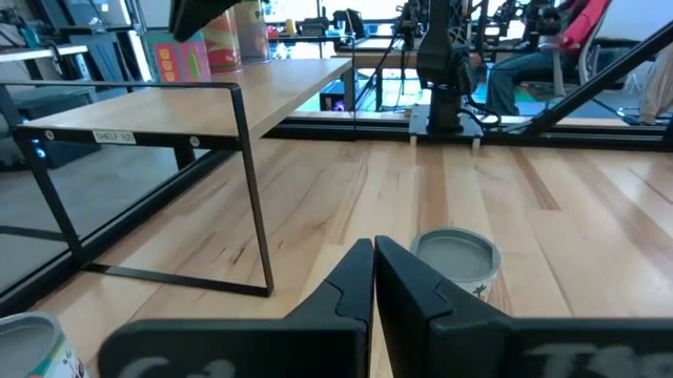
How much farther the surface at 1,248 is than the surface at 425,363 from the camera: 1745 millimeters.
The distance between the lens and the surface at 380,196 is 456 millimeters.
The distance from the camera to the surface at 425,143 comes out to 619 millimeters.
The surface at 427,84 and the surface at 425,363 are 582 millimeters apart.
